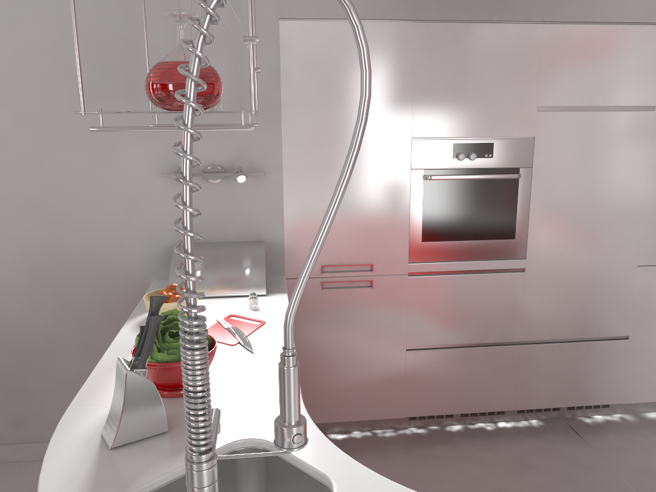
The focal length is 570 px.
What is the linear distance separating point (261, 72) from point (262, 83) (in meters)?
0.05

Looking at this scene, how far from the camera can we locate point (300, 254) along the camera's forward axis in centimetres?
270

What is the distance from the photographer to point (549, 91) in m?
2.66

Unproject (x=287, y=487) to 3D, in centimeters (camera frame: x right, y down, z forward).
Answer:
(-9, 55, 129)

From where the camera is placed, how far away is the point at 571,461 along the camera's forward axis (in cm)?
272

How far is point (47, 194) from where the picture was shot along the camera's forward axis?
8.24 ft

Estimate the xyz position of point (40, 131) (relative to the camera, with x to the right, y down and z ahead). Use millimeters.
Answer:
(-1243, -494, 2452)

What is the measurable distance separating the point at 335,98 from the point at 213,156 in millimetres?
609

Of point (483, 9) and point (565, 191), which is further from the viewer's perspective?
point (565, 191)

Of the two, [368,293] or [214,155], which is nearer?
[214,155]

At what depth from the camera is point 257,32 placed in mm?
2462

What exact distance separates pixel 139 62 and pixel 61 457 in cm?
174

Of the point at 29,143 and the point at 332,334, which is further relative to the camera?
the point at 332,334

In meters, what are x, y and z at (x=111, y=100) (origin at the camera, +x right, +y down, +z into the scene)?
(-0.94, -0.63, 2.46)

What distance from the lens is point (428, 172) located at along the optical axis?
2681 millimetres

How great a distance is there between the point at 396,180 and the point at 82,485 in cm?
190

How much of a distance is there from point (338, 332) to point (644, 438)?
5.47ft

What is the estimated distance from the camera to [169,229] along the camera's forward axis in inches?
102

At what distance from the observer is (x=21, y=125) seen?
2.44 metres

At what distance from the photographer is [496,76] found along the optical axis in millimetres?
2617

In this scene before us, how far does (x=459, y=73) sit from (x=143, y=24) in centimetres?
140
